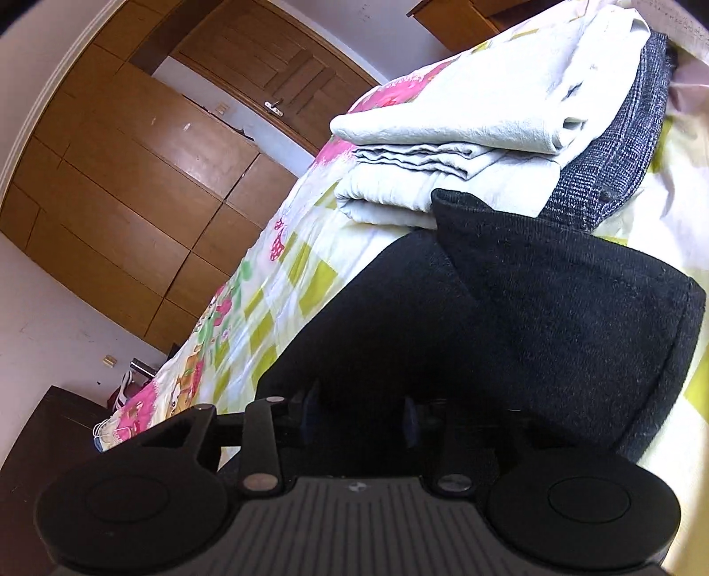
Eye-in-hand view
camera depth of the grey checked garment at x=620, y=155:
10.7 centimetres
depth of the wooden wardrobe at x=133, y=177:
166.3 centimetres
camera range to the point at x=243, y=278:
75.6 centimetres
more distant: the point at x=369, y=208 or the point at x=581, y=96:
the point at x=369, y=208
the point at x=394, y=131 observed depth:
17.2 centimetres
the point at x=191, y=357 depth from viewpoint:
85.7 centimetres
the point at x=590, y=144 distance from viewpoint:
10.8 centimetres
